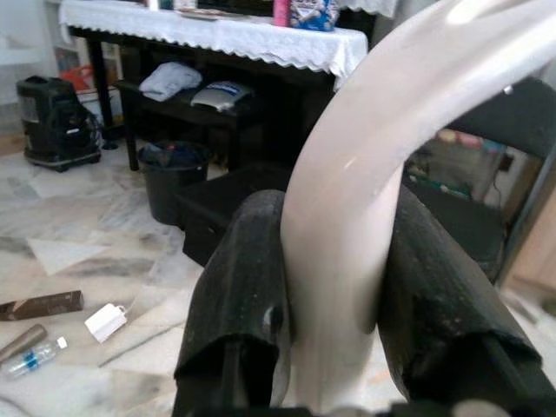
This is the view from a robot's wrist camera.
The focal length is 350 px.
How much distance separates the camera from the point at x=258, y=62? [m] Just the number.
1.25
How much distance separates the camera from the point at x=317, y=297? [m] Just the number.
0.07
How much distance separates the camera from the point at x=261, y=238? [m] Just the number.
0.07
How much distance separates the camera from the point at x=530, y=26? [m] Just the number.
0.07
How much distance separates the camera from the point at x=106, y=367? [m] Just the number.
0.89
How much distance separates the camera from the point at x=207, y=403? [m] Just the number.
0.07
